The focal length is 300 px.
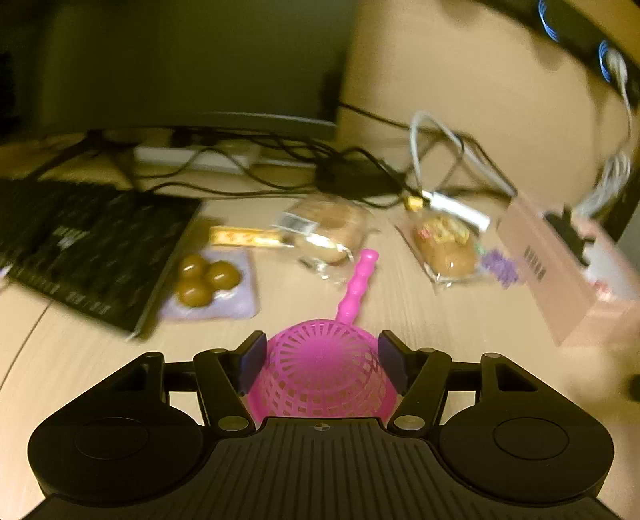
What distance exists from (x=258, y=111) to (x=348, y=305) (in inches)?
7.30

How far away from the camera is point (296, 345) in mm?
134

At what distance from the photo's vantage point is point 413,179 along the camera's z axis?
14.41 inches

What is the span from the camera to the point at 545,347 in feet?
0.602

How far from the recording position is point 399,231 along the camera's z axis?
269 millimetres

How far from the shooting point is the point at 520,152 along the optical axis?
36.7 cm

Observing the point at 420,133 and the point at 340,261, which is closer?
the point at 340,261

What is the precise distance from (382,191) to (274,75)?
170mm

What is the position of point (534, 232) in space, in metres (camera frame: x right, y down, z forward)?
(0.222, -0.032, 0.256)

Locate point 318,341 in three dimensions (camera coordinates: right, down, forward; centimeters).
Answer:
(-0.2, 3.6, 13.5)

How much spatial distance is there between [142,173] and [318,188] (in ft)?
0.681

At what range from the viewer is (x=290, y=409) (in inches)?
4.53

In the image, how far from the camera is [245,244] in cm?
22.2

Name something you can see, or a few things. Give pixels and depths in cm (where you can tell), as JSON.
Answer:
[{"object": "pink plastic strainer", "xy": [320, 367], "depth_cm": 12.7}, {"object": "yellow bar", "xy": [244, 237], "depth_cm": 22.2}, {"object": "purple clip", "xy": [498, 265], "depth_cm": 25.3}, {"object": "keyboard", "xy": [88, 248]}]

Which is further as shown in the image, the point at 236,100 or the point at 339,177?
the point at 339,177

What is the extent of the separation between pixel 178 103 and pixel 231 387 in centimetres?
26.7

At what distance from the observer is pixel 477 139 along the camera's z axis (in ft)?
1.206

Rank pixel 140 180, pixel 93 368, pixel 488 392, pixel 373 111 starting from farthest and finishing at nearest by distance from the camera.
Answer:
pixel 373 111 > pixel 140 180 > pixel 93 368 > pixel 488 392
